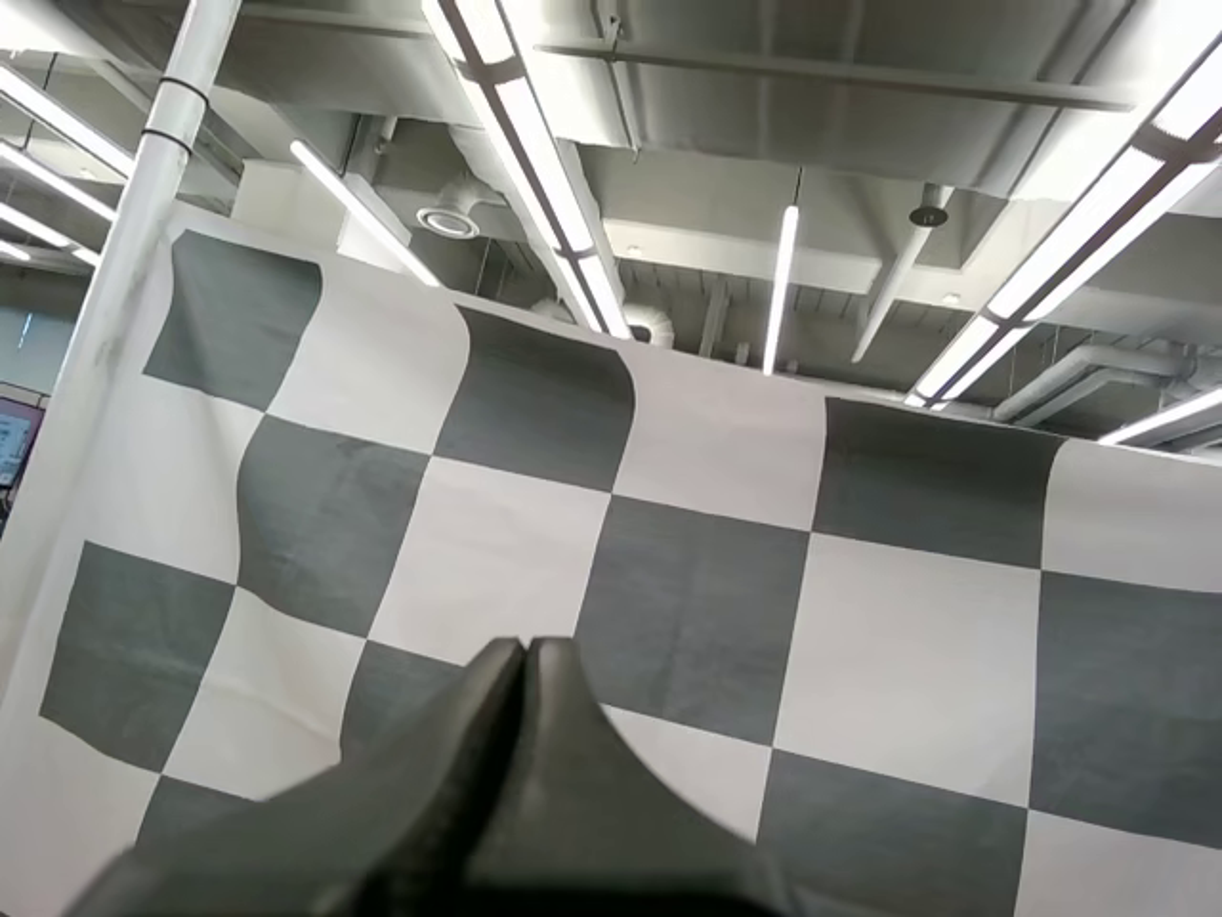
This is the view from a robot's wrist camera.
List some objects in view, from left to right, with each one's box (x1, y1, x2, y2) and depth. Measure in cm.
1. checkered banner: [0, 210, 1222, 917]; 49.1 cm
2. white metal pole: [0, 0, 241, 697]; 65.5 cm
3. linear ceiling light: [290, 139, 441, 287]; 333.9 cm
4. round ceiling vent: [416, 206, 479, 239]; 374.5 cm
5. metal air duct: [416, 172, 504, 239]; 371.8 cm
6. linear ceiling light: [424, 0, 632, 338]; 192.6 cm
7. linear ceiling light: [907, 40, 1222, 407]; 166.6 cm

